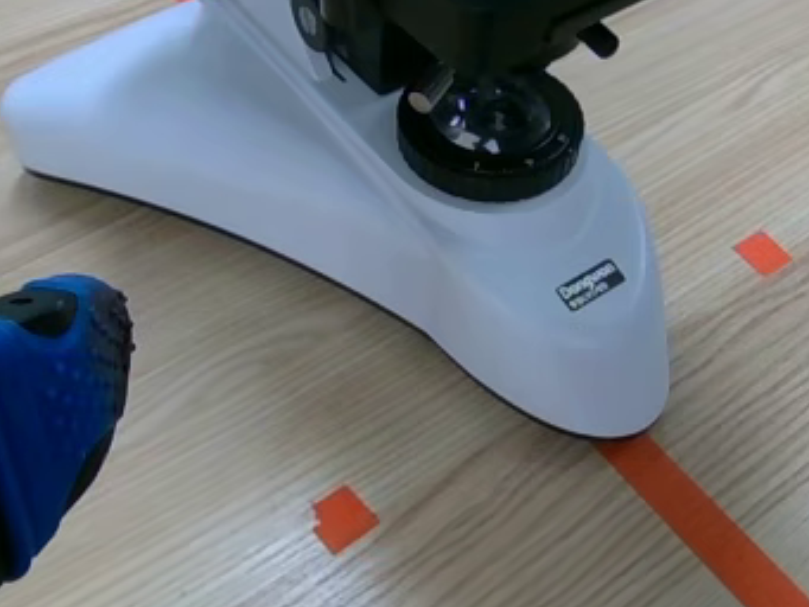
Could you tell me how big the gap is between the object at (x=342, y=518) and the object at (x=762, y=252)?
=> 0.197 m.
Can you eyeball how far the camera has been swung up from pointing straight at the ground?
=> 39 deg.
